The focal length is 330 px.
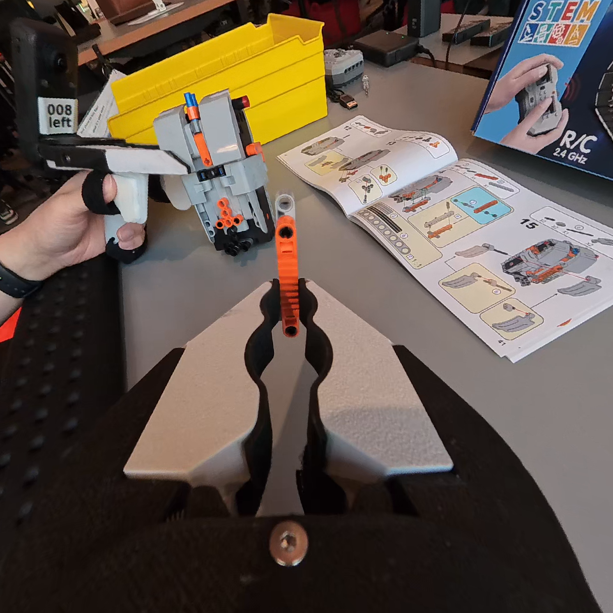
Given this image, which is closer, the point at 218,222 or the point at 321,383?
the point at 321,383

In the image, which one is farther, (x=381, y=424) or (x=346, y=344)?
(x=346, y=344)

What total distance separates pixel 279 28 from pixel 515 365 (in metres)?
0.591

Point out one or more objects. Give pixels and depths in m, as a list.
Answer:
- yellow bin [232, 77]: 0.398 m
- open instruction booklet [476, 226]: 0.264 m

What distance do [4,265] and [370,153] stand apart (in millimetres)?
389

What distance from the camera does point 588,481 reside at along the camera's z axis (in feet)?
0.492

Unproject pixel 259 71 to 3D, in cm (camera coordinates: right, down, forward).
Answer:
(-5.7, -28.3, 40.5)

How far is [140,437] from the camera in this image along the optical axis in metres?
0.069

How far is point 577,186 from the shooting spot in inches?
10.63

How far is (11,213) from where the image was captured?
2487mm

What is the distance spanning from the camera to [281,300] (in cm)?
14.0

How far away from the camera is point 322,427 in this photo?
72mm

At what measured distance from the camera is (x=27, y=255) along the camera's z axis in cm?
31.2

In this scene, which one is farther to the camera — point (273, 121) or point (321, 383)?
point (273, 121)

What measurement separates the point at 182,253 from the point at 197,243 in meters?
0.019

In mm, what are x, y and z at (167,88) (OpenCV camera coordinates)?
(-228, -356, 543)

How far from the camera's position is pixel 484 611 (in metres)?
0.043

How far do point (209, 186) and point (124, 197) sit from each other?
7.3cm
